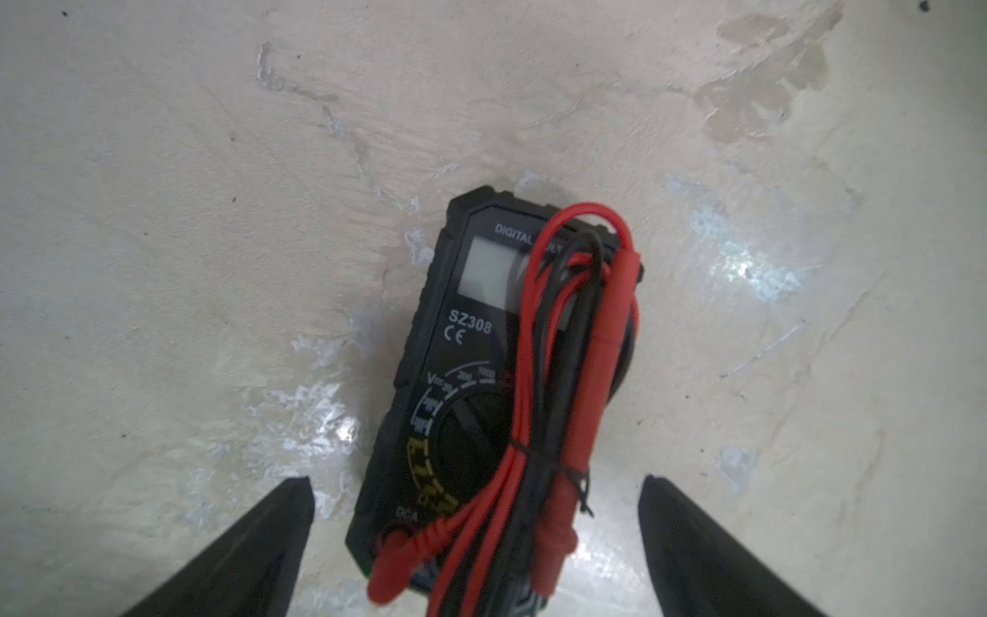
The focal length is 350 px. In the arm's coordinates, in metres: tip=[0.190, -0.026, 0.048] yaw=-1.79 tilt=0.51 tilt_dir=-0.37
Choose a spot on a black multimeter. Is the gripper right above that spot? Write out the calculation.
Black multimeter: at (481, 343)
Going straight down, the gripper lands at: (481, 496)
Gap right in the image ≈ 0.001 m
Gap up in the image ≈ 0.038 m
Image right, in the arm's axes = (cos(yaw), sin(yaw)) = (cos(-1.79), sin(-1.79)) = (-0.217, -0.976)
Image up, in the arm's axes = (-sin(yaw), cos(yaw)) = (0.976, -0.217)
Move = gap right × image right + gap up × image up = 0.001 × (-0.217, -0.976) + 0.038 × (0.976, -0.217) = (0.037, -0.009) m
Target = tip + move = (0.190, -0.026) + (0.037, -0.009) = (0.227, -0.035) m
Distance to move = √(0.037² + (-0.009)²) = 0.038 m
Lined up (within 0.02 m)? 0.038 ≥ 0.02, so no
